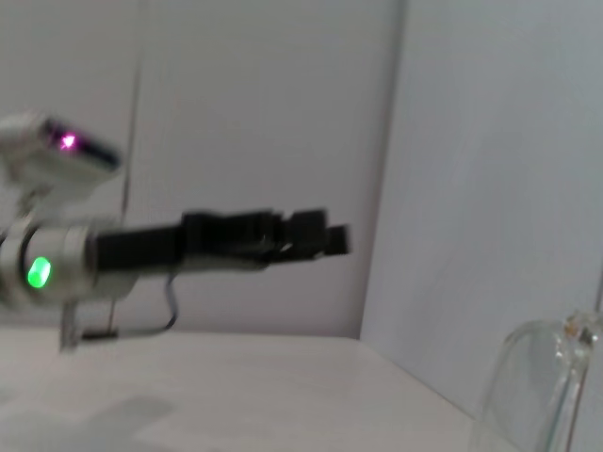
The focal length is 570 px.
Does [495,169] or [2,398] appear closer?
[2,398]

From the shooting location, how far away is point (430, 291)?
730 mm

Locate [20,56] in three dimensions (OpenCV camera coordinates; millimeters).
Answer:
(-330, -198, 662)

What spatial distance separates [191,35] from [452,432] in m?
0.566

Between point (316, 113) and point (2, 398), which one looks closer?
point (2, 398)

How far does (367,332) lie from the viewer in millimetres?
859

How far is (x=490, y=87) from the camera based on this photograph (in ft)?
2.154

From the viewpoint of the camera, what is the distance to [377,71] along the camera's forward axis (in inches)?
32.83

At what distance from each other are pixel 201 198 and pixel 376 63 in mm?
321

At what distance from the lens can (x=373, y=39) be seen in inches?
32.48

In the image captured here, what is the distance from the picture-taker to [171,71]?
0.727 metres

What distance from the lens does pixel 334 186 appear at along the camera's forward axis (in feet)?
2.753

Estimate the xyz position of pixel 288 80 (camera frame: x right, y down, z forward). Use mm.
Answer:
(-26, -204, 788)

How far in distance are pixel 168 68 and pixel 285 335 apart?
41.0 centimetres

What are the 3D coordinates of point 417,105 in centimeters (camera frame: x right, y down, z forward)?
(15.0, -16.7, 78.1)

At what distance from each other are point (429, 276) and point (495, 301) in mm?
120

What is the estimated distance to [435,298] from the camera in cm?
71.9

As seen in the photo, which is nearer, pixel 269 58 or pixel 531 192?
pixel 531 192

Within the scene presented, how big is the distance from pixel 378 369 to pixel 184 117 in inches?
16.54

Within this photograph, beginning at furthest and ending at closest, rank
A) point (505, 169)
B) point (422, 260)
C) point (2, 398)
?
point (422, 260) → point (505, 169) → point (2, 398)

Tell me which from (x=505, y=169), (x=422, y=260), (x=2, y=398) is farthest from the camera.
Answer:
(x=422, y=260)

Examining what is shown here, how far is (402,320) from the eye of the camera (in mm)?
780

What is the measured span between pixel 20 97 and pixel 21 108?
1.3 centimetres
